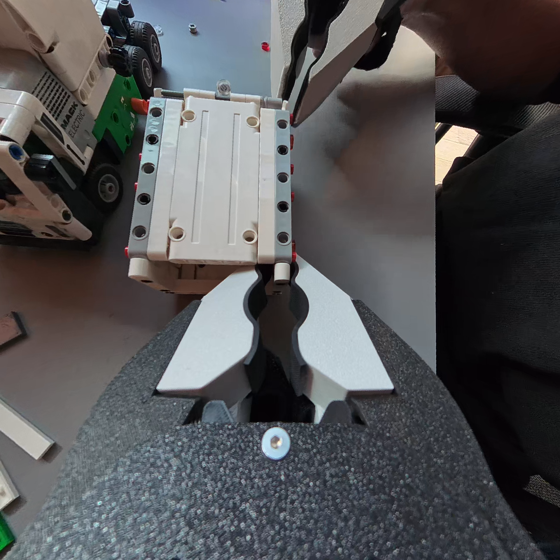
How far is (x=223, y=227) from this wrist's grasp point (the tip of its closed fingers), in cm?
5.2

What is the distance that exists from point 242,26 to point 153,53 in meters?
0.117

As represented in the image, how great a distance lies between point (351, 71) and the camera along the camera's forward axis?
0.251 metres

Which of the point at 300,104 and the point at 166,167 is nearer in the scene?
the point at 166,167

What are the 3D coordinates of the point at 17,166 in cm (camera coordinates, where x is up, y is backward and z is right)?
(4.6, -9.5, -10.6)

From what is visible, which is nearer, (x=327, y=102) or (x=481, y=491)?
(x=481, y=491)

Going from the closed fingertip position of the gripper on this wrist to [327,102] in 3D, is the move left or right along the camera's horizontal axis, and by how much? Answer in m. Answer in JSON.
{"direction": "right", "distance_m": 0.047}

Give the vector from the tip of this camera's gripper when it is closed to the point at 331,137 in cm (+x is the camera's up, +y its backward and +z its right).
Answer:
(11.6, -6.3, 4.7)

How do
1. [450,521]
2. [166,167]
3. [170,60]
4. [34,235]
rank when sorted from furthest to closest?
[170,60] > [34,235] > [166,167] > [450,521]

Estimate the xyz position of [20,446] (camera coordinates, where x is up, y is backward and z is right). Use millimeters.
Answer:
(-82, -115, -127)

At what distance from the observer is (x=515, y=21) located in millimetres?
213

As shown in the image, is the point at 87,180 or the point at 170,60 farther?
the point at 170,60

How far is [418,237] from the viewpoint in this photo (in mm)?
190

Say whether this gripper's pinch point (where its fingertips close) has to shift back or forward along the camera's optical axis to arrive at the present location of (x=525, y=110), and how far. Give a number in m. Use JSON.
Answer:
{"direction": "forward", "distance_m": 0.138}

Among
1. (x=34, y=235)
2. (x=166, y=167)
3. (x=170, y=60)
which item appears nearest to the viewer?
(x=166, y=167)

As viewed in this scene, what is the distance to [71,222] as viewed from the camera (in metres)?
0.124

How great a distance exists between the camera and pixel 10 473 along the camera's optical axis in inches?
4.48

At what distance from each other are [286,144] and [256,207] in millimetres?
39

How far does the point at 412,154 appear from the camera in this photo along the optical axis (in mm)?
221

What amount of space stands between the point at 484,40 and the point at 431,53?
0.229 ft

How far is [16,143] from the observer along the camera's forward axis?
9.4 cm

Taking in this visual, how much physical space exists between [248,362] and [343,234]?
0.140 metres

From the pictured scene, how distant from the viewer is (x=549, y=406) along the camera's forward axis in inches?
7.23

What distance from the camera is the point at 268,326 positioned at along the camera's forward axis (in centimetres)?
15.3

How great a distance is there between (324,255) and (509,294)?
0.550 feet

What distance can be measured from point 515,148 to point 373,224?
0.535ft

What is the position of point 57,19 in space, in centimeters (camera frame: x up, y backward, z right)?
(12.0, -10.9, -10.3)
